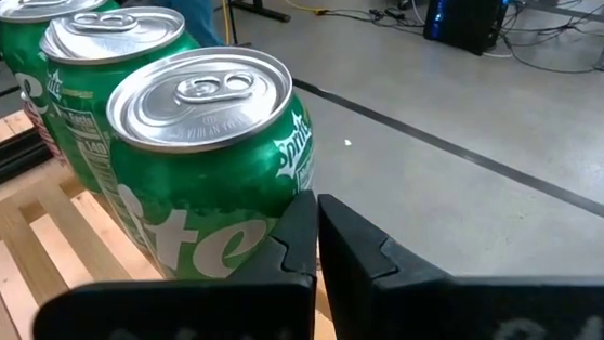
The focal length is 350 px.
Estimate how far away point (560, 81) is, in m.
2.16
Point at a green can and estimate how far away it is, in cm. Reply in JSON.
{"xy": [100, 46], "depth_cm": 12.9}
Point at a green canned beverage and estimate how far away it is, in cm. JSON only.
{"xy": [210, 119], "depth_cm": 9.4}
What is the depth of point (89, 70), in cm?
12.7
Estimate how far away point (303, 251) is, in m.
0.07
